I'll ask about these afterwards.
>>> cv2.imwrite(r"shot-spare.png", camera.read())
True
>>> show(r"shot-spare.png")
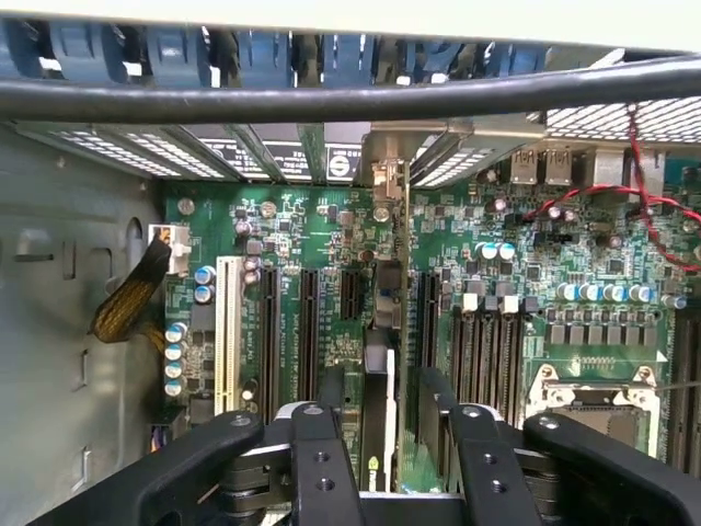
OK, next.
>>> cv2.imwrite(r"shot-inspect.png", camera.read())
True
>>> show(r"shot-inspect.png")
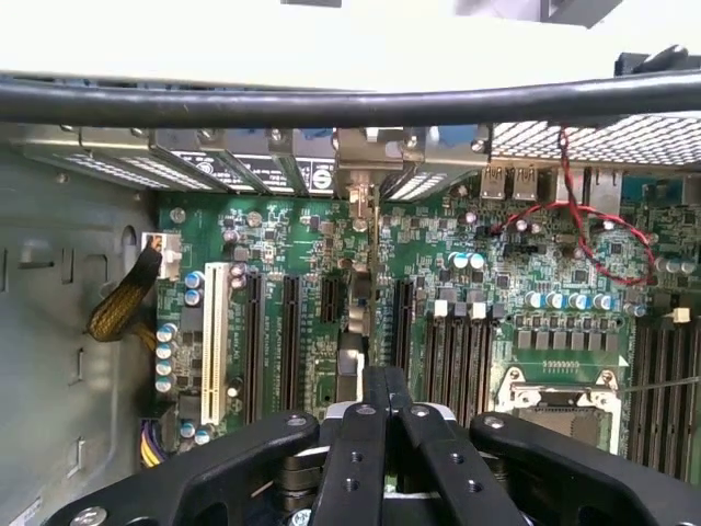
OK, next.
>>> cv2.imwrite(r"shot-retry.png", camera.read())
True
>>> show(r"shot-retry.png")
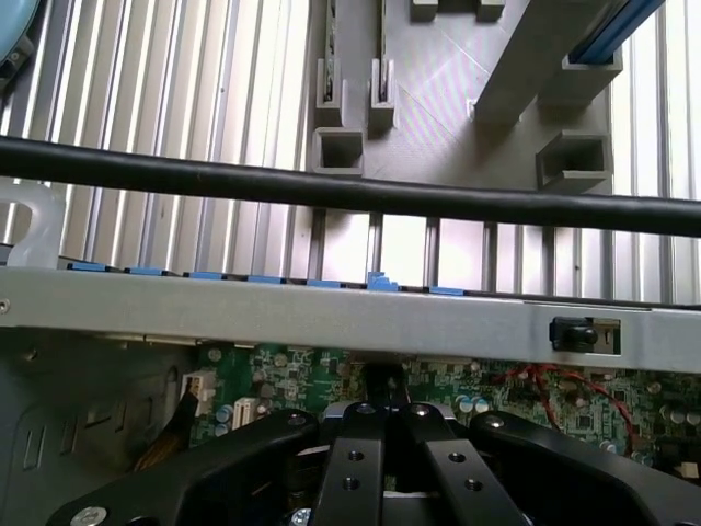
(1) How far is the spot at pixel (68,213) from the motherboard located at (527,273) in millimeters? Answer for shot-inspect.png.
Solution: 226mm
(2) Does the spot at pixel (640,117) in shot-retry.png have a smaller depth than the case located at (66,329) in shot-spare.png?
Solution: no
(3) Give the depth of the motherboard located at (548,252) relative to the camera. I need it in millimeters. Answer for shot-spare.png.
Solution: 228mm
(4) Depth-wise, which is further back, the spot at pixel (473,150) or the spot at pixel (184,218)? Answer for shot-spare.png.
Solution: the spot at pixel (184,218)
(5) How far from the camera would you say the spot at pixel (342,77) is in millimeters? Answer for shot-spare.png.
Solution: 101mm
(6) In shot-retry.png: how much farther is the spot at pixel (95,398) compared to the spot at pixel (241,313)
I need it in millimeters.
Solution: 60mm
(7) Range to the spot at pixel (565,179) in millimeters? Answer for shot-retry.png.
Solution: 256mm
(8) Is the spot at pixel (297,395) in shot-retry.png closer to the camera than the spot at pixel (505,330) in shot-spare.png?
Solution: no
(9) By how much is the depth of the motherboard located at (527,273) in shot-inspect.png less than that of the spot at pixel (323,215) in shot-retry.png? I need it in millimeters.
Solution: 56mm
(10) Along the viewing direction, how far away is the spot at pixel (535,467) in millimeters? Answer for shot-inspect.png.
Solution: 96mm
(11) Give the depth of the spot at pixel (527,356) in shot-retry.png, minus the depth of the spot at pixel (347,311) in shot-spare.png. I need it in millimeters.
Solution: -102mm
